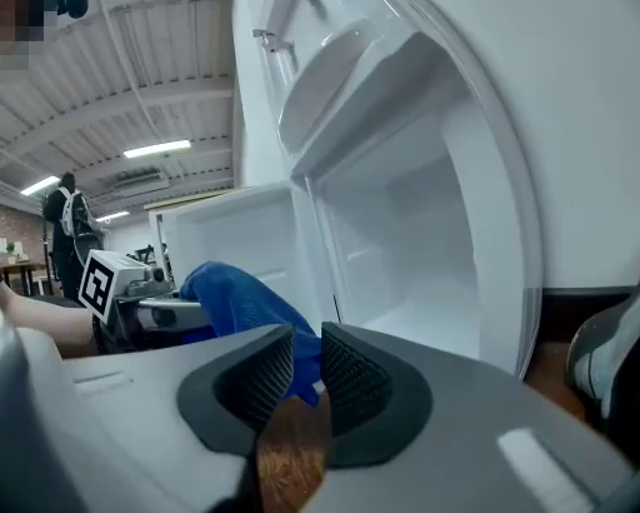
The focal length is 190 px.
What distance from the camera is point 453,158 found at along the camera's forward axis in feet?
0.41

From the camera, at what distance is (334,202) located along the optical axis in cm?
31.5

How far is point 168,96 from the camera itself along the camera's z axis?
156.4 cm

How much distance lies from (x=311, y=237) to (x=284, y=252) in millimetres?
63

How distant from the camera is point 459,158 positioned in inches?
4.72

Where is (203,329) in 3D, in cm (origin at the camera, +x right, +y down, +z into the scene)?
(-12.2, 8.0, 17.8)

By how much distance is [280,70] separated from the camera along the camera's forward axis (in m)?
0.28

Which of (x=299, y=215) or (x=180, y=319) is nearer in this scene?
(x=180, y=319)

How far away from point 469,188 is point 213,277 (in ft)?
0.77

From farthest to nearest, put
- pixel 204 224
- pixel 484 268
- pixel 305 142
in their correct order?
pixel 204 224
pixel 305 142
pixel 484 268

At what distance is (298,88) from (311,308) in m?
0.36

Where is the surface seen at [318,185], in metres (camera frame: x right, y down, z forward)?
(-0.003, -0.123, 0.317)

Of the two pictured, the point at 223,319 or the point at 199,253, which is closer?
the point at 223,319

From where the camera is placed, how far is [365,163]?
0.22m

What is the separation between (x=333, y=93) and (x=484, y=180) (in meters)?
0.16

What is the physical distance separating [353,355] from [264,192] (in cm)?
31.0

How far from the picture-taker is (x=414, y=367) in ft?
0.22

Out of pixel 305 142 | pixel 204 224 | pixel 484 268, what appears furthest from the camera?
pixel 204 224

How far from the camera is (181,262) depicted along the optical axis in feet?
1.03

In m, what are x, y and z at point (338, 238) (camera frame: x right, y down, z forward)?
(0.032, -0.032, 0.333)

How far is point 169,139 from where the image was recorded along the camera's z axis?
2.45 m

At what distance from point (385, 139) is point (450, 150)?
0.07 m

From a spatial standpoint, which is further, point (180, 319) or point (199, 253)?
point (199, 253)
